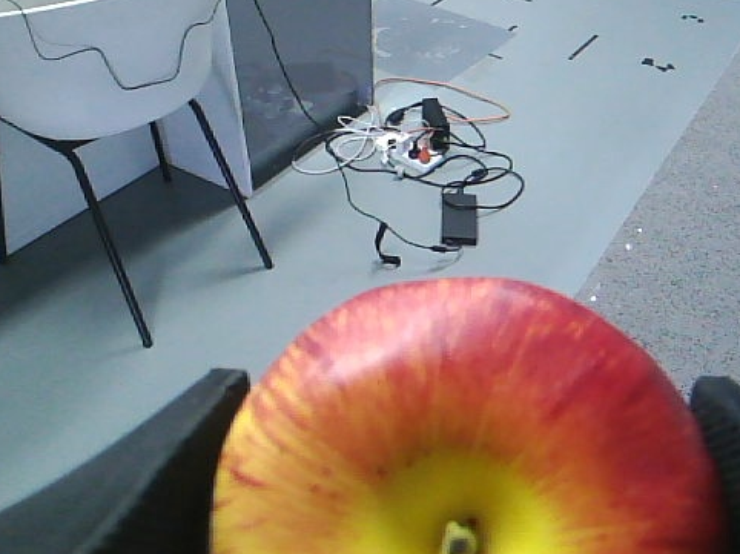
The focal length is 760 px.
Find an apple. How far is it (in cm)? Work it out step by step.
Location: (464, 455)
Endpoints: (223, 454), (706, 454)
Apparent span = 706 - 223 = 483 px
Actual span ≈ 6.3 cm
Distance = focal length * actual span / apparent span = 760 * 6.3 / 483 = 9.9 cm
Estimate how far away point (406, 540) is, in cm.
9.2
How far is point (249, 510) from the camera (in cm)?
9.3
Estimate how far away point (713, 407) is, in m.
0.106
